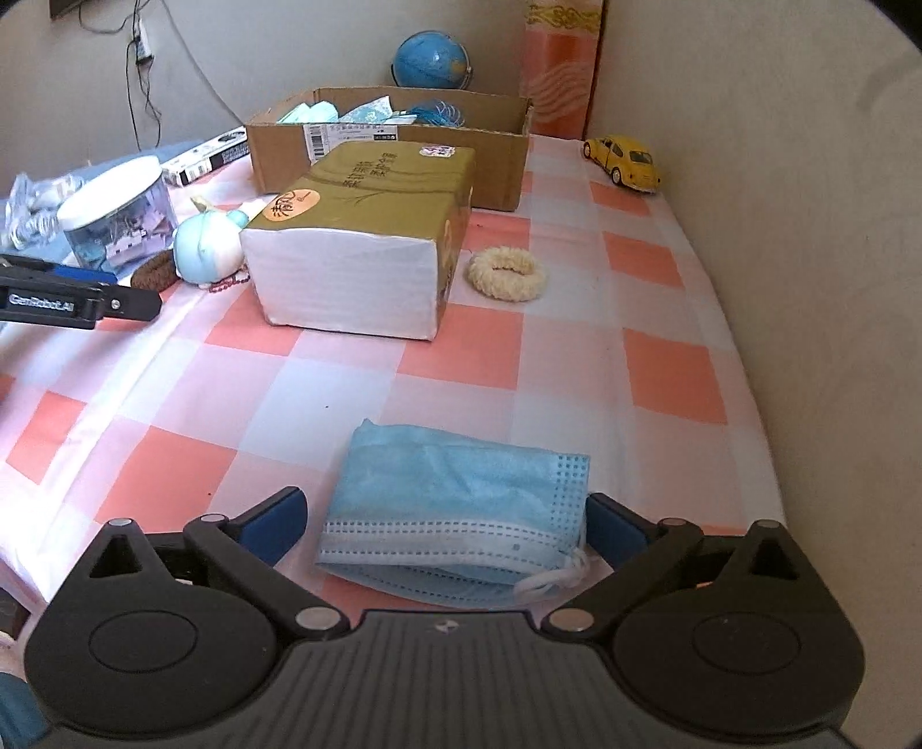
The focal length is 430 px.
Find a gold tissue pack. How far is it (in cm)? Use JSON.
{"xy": [369, 219], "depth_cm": 17.4}
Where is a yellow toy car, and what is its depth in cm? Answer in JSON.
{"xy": [626, 162], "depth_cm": 34.7}
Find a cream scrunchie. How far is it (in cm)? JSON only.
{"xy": [507, 271], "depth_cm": 25.1}
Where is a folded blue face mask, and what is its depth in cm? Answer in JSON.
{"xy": [461, 490], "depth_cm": 11.8}
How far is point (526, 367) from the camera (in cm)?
20.1
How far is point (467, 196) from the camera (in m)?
0.245
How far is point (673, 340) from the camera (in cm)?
21.8
